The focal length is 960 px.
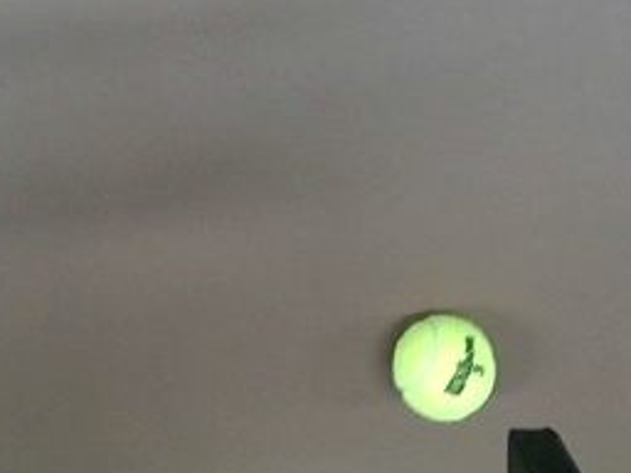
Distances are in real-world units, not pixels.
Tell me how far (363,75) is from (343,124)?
0.04 metres

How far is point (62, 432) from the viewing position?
28.92 inches

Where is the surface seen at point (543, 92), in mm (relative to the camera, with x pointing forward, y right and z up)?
(619, 148, 94)

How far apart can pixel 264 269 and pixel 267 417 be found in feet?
0.39

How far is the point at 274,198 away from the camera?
655 millimetres

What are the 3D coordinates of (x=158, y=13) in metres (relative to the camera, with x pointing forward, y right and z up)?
(0.606, -0.102, 0.145)

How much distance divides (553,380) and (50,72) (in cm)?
41.2

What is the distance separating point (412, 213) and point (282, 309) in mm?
117

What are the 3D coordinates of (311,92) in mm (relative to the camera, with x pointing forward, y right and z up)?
(624, -3, 96)

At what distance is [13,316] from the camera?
2.290 ft

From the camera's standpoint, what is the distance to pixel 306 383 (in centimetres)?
71.0

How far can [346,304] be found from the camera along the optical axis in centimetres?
68.5

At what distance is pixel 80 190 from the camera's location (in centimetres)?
65.8

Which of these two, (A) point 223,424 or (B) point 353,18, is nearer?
(B) point 353,18

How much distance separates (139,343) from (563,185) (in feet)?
1.04

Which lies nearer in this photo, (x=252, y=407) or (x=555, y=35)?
(x=555, y=35)

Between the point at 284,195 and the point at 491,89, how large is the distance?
156mm

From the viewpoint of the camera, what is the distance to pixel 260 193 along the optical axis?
65.4 cm

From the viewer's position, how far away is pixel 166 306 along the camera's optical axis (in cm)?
69.1

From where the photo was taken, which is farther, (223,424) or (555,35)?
(223,424)

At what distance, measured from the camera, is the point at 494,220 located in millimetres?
656
